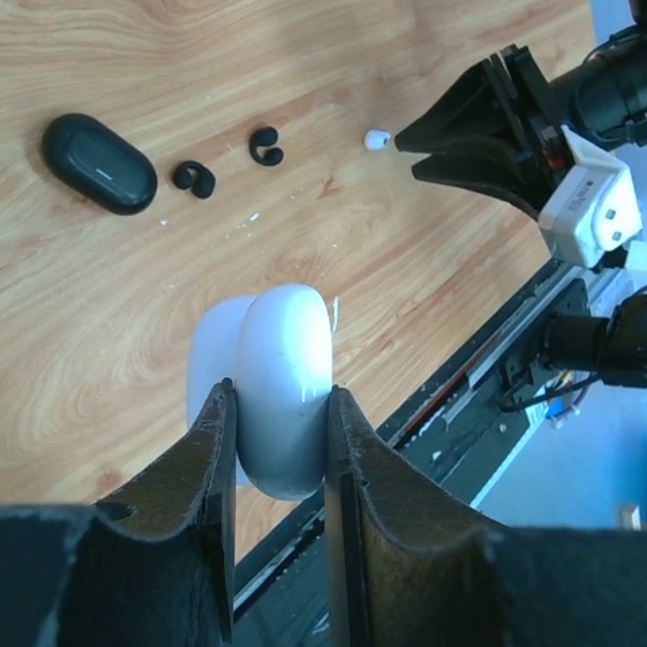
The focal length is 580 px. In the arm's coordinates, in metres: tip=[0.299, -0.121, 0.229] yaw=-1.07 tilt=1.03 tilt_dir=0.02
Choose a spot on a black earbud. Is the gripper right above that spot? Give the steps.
Black earbud: at (192, 175)
Spot straight below the gripper: (46, 348)
Gap right in the picture ≈ 0.088 m
Gap up in the picture ≈ 0.108 m
Picture right, in the arm's axes = (cos(yaw), sin(yaw)) = (cos(-1.07), sin(-1.07)) = (0.480, -0.877)
Picture up, in the arm's axes = (-sin(yaw), cos(yaw)) = (0.877, 0.480)
Move = gap right × picture right + gap up × picture up = 0.088 × (0.480, -0.877) + 0.108 × (0.877, 0.480) = (0.137, -0.025) m
New position = tip + move = (0.299, -0.121) + (0.137, -0.025) = (0.436, -0.146) m
Length of the move = √(0.137² + (-0.025)²) = 0.139 m
Lined up (within 0.02 m)? 0.139 ≥ 0.02, so no
